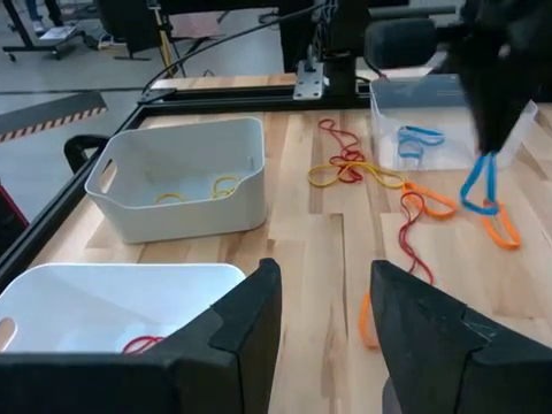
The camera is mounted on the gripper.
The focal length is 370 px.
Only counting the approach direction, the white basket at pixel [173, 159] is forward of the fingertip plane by 40.8 centimeters.
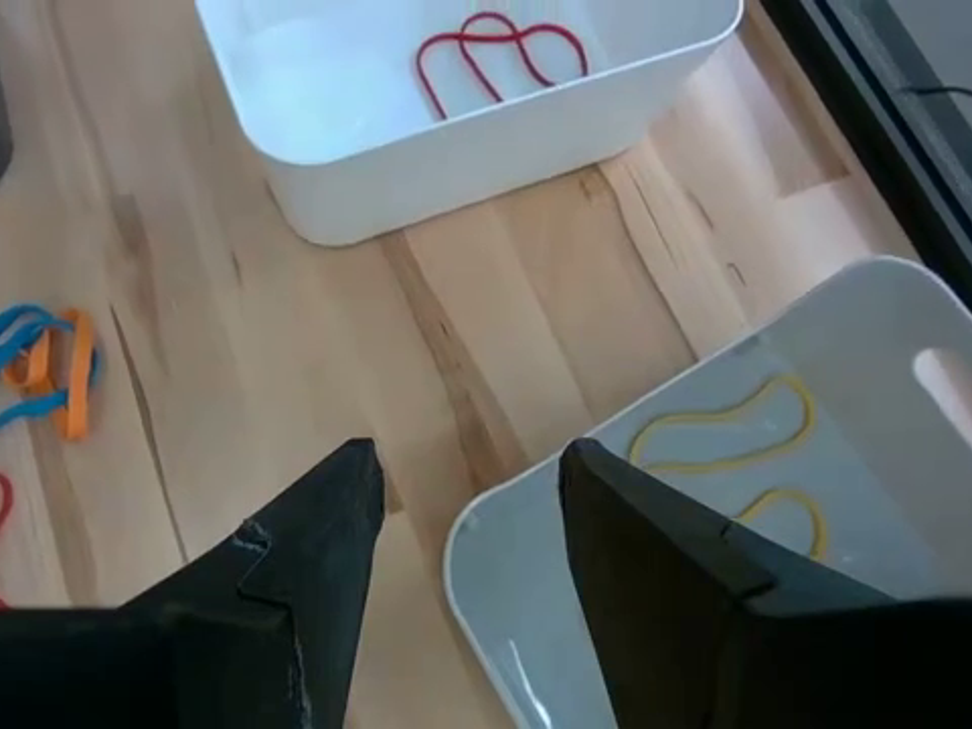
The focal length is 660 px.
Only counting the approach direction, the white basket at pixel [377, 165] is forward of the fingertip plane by 14.6 centimeters.
